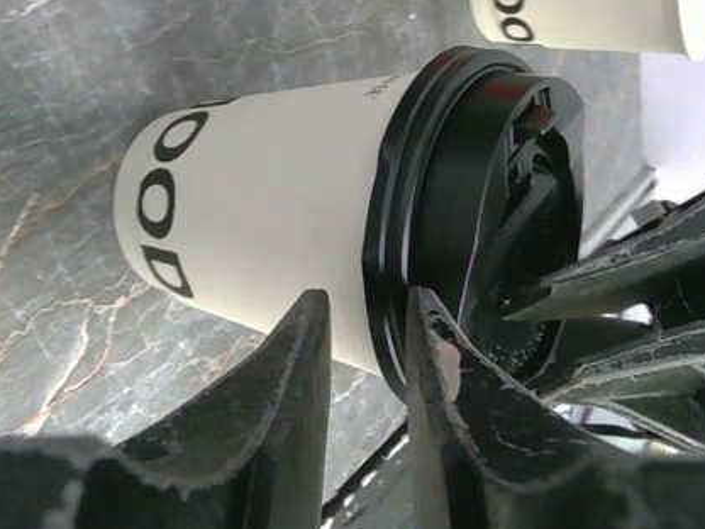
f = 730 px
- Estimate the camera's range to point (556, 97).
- Approx. 6.7 inches
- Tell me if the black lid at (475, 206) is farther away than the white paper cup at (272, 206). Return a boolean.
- False
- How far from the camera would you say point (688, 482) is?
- Approx. 1.3 inches
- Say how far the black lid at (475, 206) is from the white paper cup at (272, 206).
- Approx. 1.9 inches
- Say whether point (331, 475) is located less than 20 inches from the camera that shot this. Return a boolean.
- True
